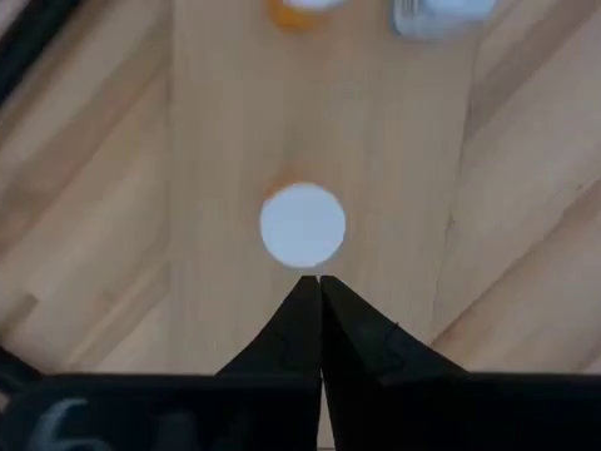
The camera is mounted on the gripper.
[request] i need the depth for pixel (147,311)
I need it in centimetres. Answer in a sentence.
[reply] Pixel (147,311) sits about 32.9 cm away.
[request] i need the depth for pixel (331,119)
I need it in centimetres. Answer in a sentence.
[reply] That's 26.8 cm.
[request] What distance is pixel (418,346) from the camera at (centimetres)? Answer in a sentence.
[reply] Its depth is about 7.0 cm.
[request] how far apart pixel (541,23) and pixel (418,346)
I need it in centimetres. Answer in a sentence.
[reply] I get 34.0 cm.
